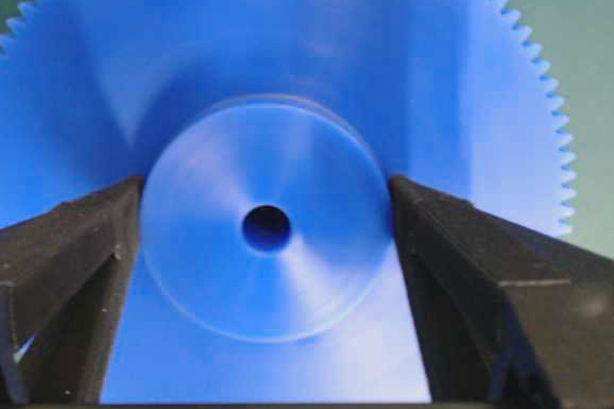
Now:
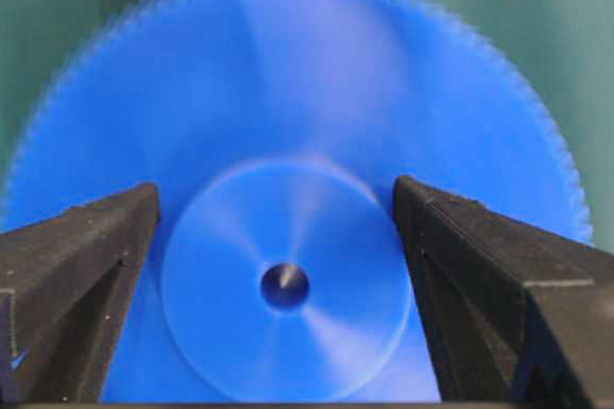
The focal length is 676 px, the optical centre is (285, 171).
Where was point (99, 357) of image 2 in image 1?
on the gripper
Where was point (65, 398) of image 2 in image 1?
on the gripper
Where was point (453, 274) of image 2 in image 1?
on the gripper
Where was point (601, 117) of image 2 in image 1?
out of view
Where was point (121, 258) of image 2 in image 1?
on the gripper
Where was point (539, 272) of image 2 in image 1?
on the gripper
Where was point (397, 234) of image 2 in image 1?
on the gripper
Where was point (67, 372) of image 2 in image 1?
on the gripper
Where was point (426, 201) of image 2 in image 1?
on the gripper
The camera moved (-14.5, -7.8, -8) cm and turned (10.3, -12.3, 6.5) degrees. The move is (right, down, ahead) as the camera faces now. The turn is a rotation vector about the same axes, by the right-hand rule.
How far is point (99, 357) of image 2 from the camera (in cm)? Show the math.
Match in image 1: it moves with the camera, so can't triangulate
Depth by eye ≈ 13.5 cm
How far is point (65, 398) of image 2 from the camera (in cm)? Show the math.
Match in image 1: it moves with the camera, so can't triangulate
Depth by eye ≈ 12.3 cm
